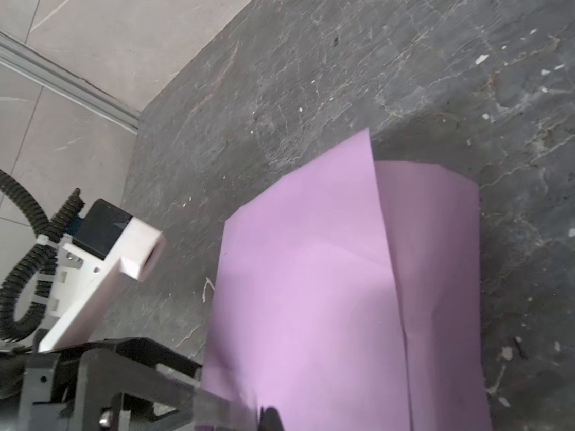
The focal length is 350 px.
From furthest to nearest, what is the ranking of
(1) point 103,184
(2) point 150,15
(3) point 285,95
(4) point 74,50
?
(1) point 103,184
(4) point 74,50
(2) point 150,15
(3) point 285,95

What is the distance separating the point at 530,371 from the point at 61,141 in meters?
0.789

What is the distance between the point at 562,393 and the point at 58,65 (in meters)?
0.846

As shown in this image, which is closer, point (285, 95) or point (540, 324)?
point (540, 324)

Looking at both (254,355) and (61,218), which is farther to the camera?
(61,218)

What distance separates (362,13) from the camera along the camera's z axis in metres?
0.316

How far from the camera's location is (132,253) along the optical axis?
20.0cm

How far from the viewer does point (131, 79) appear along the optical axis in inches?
27.10

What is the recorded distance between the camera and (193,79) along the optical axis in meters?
0.560

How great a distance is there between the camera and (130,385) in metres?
0.148

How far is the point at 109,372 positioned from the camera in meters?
0.144

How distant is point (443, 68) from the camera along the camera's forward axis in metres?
0.241

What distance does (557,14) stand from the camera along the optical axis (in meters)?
0.202

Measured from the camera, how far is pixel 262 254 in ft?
0.605

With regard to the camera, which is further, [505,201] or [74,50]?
[74,50]

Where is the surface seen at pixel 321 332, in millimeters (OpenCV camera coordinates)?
(14, 47, 147)

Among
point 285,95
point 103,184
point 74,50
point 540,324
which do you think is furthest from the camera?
point 103,184

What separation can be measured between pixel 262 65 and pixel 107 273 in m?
0.307

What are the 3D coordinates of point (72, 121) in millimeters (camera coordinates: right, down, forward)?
(-449, -184, 694)

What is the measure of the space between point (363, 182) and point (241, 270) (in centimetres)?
8.8

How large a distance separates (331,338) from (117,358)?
9.8 centimetres

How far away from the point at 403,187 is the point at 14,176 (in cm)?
71.2

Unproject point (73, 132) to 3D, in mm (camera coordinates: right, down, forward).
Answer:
(-446, -161, 692)
